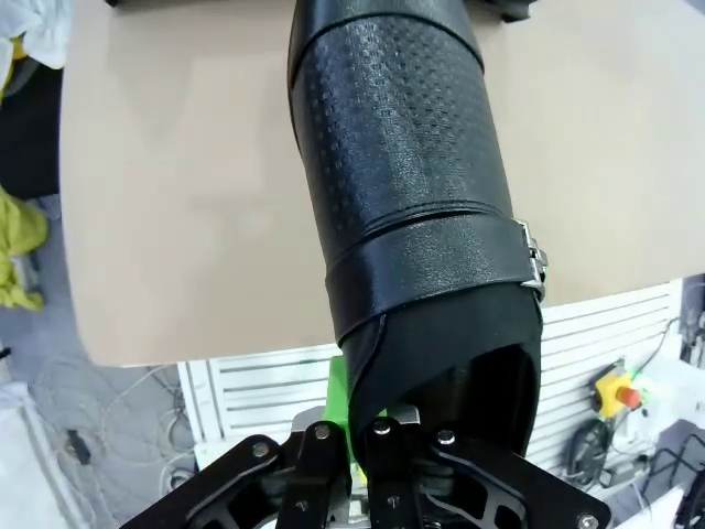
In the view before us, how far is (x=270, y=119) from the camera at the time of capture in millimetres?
375

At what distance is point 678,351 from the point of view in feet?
2.457

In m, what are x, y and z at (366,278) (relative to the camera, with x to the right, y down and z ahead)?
(0.003, 0.002, 0.109)

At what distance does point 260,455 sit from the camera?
0.098 meters

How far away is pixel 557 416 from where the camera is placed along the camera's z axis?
2.263 feet

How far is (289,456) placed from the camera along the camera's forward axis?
0.102 metres

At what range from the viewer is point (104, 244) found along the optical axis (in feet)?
1.155

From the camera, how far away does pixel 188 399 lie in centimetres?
53.1

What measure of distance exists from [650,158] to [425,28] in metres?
0.598

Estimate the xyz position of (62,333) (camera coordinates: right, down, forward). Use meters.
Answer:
(-1.045, 0.221, 1.147)

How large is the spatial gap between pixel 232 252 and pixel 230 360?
21.8cm

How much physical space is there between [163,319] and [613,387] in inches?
30.00

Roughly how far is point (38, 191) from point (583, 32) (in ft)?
3.759

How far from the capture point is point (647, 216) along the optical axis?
1.674 feet

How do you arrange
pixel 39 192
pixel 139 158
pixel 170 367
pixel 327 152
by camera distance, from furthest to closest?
pixel 170 367 → pixel 39 192 → pixel 139 158 → pixel 327 152

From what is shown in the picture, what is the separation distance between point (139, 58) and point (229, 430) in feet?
1.664

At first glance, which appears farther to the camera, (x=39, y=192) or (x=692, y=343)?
(x=692, y=343)

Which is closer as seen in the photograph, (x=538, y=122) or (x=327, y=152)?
(x=327, y=152)

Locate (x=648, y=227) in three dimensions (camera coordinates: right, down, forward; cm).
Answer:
(46.2, -6.9, 51.4)

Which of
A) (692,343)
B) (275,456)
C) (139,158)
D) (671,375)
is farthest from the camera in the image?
(692,343)

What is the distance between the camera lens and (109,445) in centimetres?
123.1

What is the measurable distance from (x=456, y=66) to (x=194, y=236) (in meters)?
0.322

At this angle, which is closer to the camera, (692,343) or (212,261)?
(212,261)
